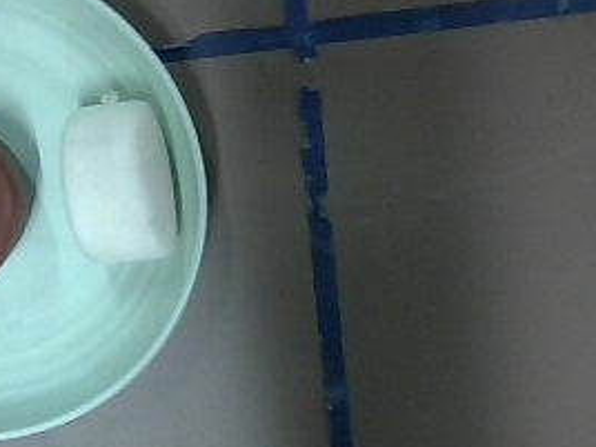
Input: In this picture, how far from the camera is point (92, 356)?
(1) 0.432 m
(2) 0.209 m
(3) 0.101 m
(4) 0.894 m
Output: (1) 0.432 m
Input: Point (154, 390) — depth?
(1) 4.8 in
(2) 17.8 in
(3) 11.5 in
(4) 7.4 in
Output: (2) 17.8 in
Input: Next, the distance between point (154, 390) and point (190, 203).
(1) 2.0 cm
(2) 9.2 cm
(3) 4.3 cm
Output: (2) 9.2 cm
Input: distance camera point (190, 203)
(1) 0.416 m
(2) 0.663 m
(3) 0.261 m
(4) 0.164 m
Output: (1) 0.416 m
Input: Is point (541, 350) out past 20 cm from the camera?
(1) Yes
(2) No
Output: (1) Yes
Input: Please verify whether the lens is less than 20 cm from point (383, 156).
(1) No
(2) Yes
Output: (1) No
